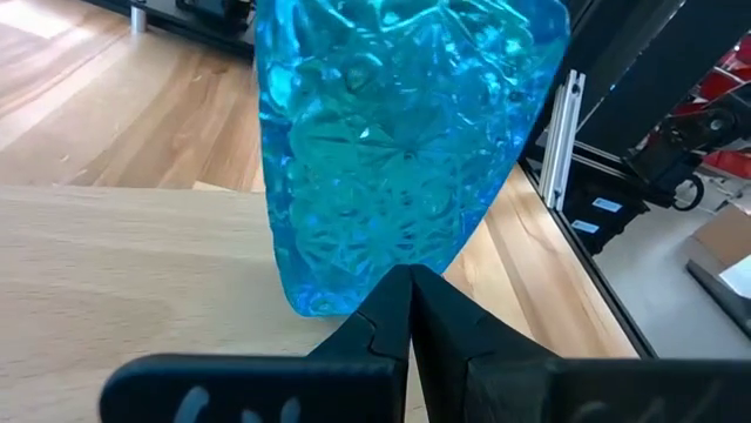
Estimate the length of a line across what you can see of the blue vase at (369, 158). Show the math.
Actual size ≈ 6.1 cm
Opposite edges: (263, 158), (516, 158)
Size in the image = 516 − 263 = 253 px
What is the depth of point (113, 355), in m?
0.102
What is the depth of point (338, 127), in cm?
8.1
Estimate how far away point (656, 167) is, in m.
0.527
